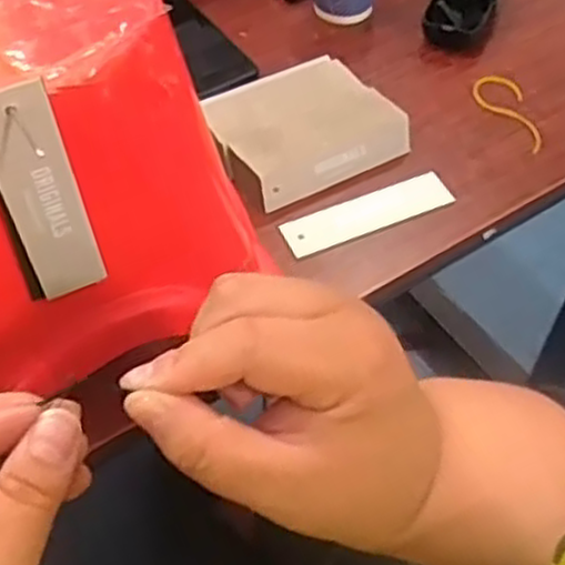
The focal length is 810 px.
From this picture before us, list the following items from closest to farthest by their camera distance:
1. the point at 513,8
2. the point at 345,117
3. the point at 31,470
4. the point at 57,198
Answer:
1. the point at 31,470
2. the point at 57,198
3. the point at 345,117
4. the point at 513,8

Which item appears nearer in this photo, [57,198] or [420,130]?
[57,198]

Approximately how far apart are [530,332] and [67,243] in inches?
42.25

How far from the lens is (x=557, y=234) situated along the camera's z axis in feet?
4.013

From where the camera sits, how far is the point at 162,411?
10.22 inches

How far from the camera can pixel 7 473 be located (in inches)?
9.81

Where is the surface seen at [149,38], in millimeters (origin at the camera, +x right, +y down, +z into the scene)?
(-64, -117, 377)

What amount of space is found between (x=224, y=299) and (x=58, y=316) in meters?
0.182

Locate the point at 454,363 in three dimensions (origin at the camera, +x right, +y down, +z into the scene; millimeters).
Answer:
(286, 131, 1389)

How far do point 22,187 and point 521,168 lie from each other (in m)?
0.401

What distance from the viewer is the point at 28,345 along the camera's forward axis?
1.390ft

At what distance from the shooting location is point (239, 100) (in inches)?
24.14

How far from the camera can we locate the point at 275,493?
0.878 ft

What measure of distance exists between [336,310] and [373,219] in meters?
0.322

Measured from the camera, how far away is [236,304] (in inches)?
10.45

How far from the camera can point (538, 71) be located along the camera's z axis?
680 mm

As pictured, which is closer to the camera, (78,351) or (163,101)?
(163,101)

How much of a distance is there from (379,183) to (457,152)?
0.072 m

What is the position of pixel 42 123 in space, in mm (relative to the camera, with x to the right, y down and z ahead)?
(-101, -67, 334)

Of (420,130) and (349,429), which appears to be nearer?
(349,429)

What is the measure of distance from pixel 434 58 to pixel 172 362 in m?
0.517

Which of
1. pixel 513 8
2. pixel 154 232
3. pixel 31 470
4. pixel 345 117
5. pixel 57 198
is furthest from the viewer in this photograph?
pixel 513 8

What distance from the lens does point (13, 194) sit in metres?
0.354
